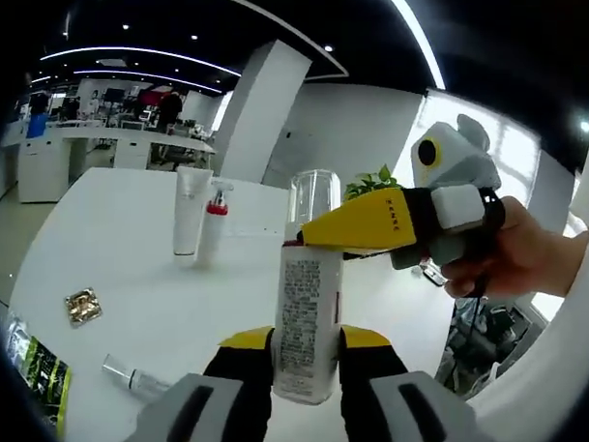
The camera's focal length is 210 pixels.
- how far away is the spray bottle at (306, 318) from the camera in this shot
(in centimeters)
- 9.2 centimeters
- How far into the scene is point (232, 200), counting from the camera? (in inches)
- 30.6 inches
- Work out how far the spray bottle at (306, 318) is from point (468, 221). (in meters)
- 0.104 meters
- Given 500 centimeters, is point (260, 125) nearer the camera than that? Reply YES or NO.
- YES
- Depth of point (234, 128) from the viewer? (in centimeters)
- 239.5 centimeters
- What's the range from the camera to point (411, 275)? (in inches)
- 29.2 inches
